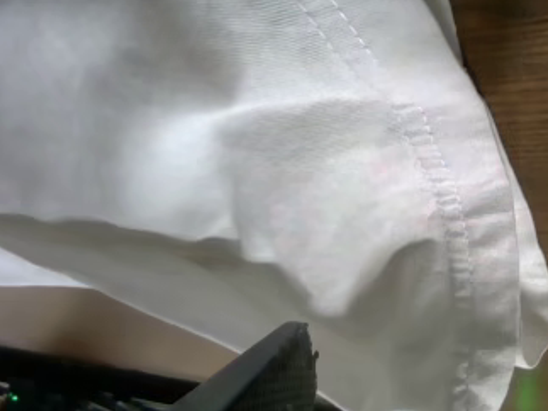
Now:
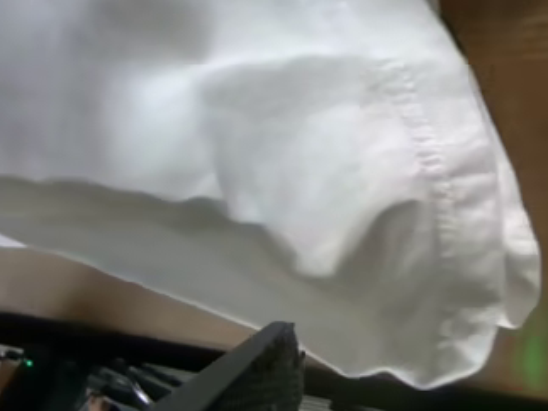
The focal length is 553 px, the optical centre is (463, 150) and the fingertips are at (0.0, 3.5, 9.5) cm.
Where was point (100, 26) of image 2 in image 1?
[124, 73]
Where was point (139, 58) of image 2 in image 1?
[161, 104]
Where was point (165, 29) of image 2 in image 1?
[188, 76]
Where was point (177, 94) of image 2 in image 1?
[196, 137]
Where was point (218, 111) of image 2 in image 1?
[236, 153]
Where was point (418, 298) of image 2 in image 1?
[432, 338]
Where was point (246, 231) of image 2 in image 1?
[260, 271]
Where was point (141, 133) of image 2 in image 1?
[158, 175]
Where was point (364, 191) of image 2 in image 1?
[380, 231]
